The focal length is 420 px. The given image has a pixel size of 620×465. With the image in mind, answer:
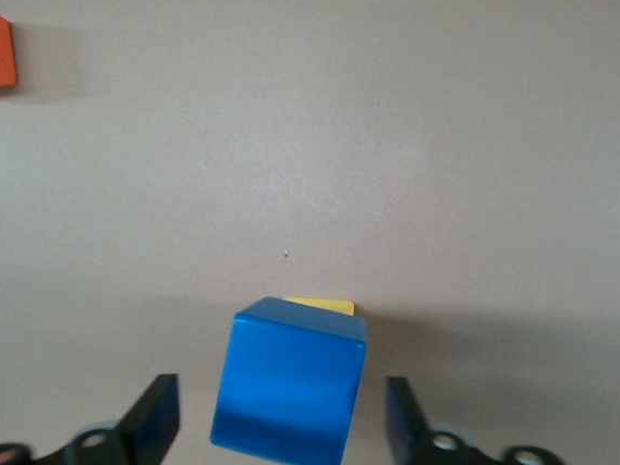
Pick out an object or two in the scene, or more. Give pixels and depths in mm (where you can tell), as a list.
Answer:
- blue block (290, 396): 168 mm
- yellow cube (321, 306)

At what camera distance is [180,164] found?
0.309m

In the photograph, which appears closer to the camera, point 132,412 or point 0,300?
point 132,412

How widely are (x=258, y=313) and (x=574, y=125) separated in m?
0.245

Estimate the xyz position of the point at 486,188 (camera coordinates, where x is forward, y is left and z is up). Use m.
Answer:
(0.284, -0.120, 0.030)

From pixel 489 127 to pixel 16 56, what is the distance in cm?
35.5

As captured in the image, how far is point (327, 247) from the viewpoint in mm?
296

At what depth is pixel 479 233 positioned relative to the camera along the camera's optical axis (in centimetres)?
28.5

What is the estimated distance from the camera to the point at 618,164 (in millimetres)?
275

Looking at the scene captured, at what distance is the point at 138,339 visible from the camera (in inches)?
12.24

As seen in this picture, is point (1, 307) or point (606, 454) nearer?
point (606, 454)

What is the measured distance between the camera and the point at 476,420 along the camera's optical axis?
0.283 m

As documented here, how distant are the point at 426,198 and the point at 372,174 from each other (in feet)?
0.134

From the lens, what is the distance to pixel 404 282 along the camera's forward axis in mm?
290

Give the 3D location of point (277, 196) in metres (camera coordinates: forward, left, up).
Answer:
(0.301, 0.023, 0.025)

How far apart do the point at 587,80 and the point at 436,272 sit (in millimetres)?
163

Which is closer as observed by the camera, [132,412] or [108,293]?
[132,412]

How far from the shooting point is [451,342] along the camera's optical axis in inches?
11.25
